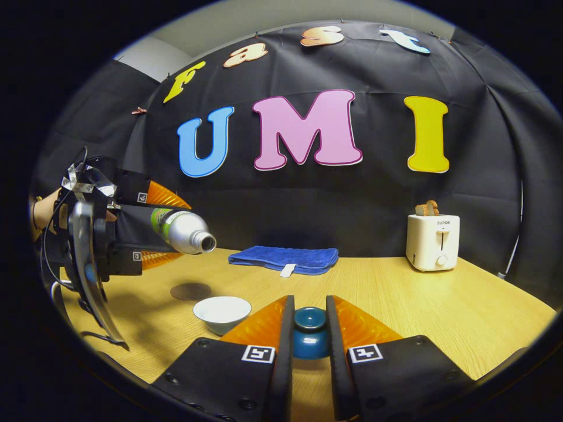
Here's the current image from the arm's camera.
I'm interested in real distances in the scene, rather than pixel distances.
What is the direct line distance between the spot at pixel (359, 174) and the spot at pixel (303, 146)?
21.8 centimetres
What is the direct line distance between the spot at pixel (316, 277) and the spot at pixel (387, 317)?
26.4 centimetres
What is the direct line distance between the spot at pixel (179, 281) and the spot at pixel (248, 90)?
85.5 centimetres
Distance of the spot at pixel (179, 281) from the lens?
43.4 centimetres
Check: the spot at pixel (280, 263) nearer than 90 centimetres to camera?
yes
